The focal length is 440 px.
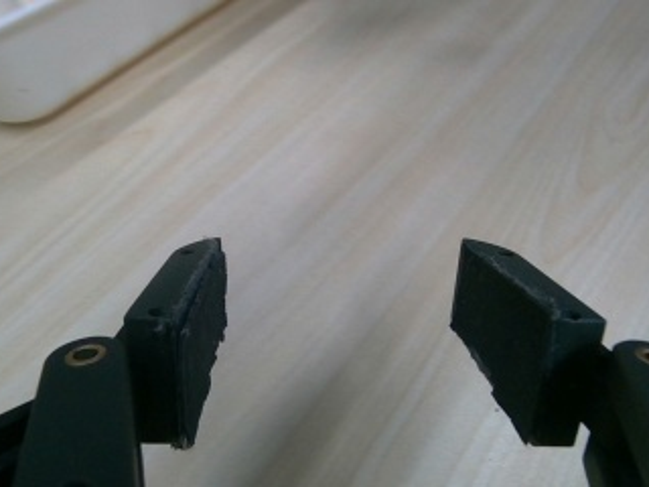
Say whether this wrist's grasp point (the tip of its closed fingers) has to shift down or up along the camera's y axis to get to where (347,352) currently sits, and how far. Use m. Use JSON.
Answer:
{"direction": "down", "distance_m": 0.031}

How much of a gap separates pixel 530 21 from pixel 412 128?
114 mm

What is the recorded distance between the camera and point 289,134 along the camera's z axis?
0.20 metres

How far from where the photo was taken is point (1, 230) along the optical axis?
0.16m

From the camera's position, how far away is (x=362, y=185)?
0.19m

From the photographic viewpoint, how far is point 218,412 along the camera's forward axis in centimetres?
13.8

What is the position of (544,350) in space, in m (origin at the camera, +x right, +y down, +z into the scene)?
(0.036, 0.017, 0.073)

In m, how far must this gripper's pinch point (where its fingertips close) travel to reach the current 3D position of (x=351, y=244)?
0.06

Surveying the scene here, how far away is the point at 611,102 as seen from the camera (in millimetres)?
222

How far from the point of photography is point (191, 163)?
0.19 metres

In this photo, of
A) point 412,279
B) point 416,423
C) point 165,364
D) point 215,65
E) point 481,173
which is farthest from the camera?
point 215,65

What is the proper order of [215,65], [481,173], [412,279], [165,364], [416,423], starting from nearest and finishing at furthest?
[165,364], [416,423], [412,279], [481,173], [215,65]

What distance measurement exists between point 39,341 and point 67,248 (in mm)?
37

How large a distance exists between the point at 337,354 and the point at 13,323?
114mm

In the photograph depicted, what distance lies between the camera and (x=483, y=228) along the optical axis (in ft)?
0.59

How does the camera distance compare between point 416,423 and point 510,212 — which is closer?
point 416,423

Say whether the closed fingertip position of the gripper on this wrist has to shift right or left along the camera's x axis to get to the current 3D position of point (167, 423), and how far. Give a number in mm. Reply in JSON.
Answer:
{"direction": "left", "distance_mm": 30}

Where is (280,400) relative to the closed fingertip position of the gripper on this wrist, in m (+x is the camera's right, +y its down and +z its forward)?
(-0.019, 0.044, 0.028)

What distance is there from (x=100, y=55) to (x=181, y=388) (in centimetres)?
17.6

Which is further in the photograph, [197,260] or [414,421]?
[414,421]

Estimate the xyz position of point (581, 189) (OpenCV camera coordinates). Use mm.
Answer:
(110, -23, 193)

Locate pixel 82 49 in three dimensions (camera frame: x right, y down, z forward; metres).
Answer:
(-0.102, -0.081, 0.177)

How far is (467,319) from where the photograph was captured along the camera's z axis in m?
0.10

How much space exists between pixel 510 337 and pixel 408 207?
105mm

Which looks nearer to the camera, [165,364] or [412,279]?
[165,364]

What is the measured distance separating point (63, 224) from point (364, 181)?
0.403ft

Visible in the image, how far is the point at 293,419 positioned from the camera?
13.9cm
